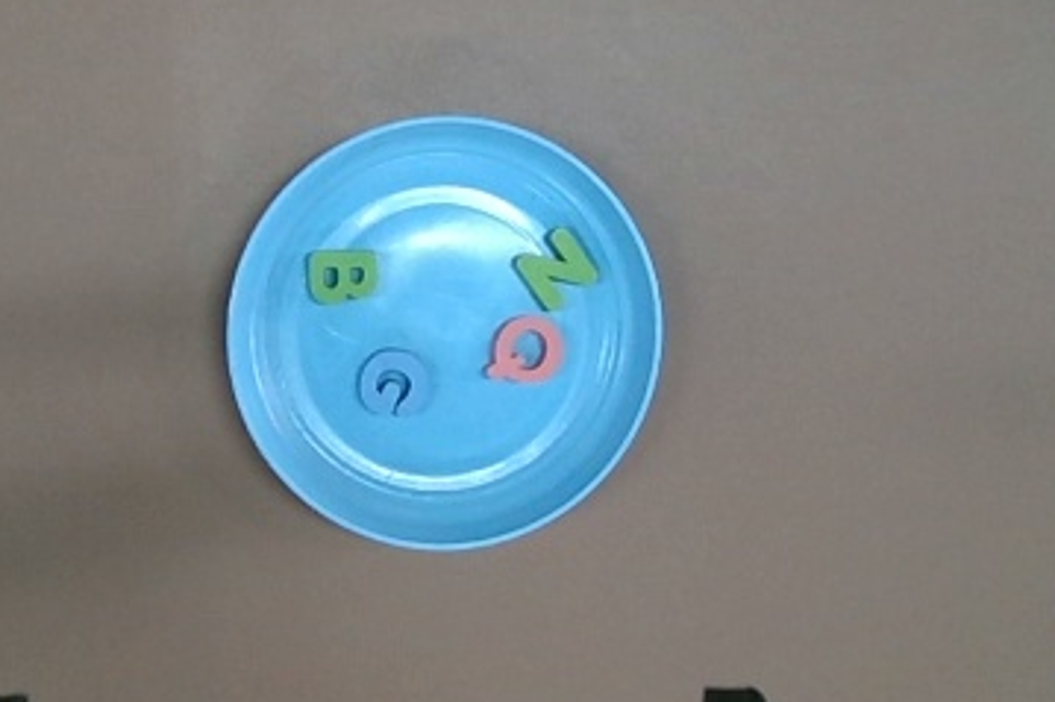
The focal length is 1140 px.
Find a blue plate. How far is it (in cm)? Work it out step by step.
Pixel: (445, 321)
Endpoints: (227, 333), (662, 333)
Size in the image = 662 - 227 = 435 px
Physical size ≈ 19.8 cm
Distance = focal length · physical size / size in the image = 1140 · 19.8 / 435 = 51.9 cm
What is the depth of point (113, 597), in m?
0.530
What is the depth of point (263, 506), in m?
0.535
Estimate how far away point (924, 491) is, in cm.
57.3
